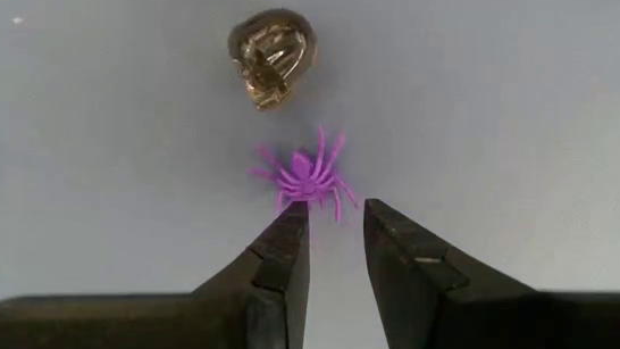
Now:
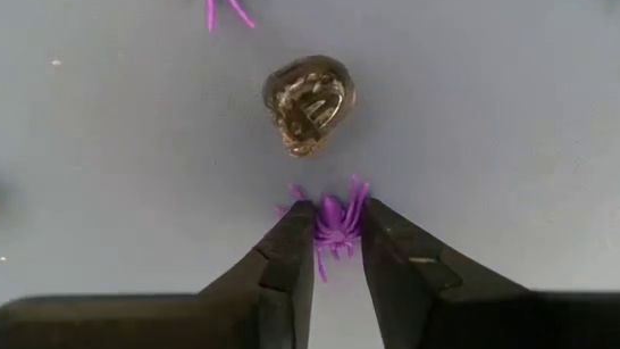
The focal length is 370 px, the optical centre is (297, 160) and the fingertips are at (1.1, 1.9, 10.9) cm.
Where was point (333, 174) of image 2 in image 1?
[299, 126]
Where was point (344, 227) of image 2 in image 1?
[314, 178]
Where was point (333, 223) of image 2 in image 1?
[302, 175]
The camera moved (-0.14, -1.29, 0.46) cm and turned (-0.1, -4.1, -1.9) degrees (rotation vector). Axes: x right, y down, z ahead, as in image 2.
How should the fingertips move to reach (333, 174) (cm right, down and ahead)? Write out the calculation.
Same point in image 1: (299, 126)
Lens distortion: small
Corrected for the turn = (299, 126) rotated by (0.1, 4.1, 1.9) degrees = (327, 126)
Parallax in y = 126 - 174 = -48 px
Pixels from centre = 126 - 160 = -34 px
Depth = (focal length * move down - pixels from centre * move ahead) / parallax = (370 * (-1.29) - (-34) * 0.46) / (-48) = (-477.3 - (-15.64)) / (-48) = -461.66 / (-48) = 9.6 cm
Right of the camera = (x - centre x) * depth / focal length = (333 - 297) * 9.6 / 370 = 0.9 cm
Down from the camera = (y - centre y) * depth / focal length = (174 - 160) * 9.6 / 370 = 0.4 cm
From the fingertips = (right, down, depth) - fingertips = (0.9, 0.4, 9.6) - (1.1, 1.9, 10.9) = (-0.2, -1.5, -1.3) cm
Is that point where the fingertips would close? no
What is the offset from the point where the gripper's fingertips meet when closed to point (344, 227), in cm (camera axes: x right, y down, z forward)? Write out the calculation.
Same point in image 1: (314, 178)
Lens distortion: small
Corrected for the turn = (314, 178) rotated by (0.1, 4.1, 1.9) degrees = (340, 178)
Parallax in y = 178 - 227 = -49 px
Pixels from centre = 178 - 160 = 18 px
Depth = (focal length * move down - pixels from centre * move ahead) / parallax = (370 * (-1.29) - 18 * 0.46) / (-49) = (-477.3 - 8.28) / (-49) = -485.58 / (-49) = 9.9 cm
Right of the camera = (x - centre x) * depth / focal length = (344 - 297) * 9.9 / 370 = 1.3 cm
Down from the camera = (y - centre y) * depth / focal length = (227 - 160) * 9.9 / 370 = 1.8 cm
From the fingertips = (right, down, depth) - fingertips = (1.3, 1.8, 9.9) - (1.1, 1.9, 10.9) = (0.2, -0.1, -1.0) cm
Is that point where the fingertips would close? yes
